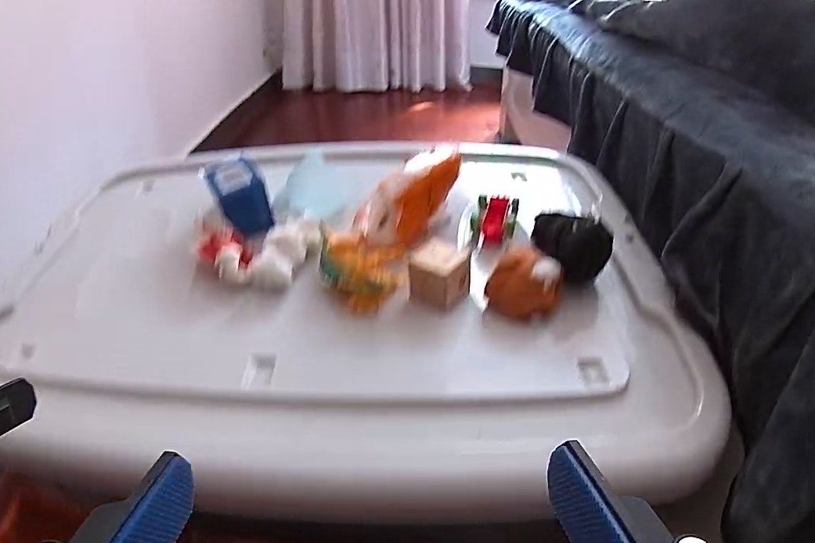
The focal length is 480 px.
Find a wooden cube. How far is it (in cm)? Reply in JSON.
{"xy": [439, 272], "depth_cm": 34.0}
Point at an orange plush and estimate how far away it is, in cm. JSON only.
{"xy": [524, 272], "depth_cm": 33.5}
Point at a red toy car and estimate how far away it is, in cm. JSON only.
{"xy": [496, 217], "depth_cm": 42.2}
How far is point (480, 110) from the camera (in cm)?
171.3
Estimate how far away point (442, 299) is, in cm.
35.2
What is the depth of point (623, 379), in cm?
29.2
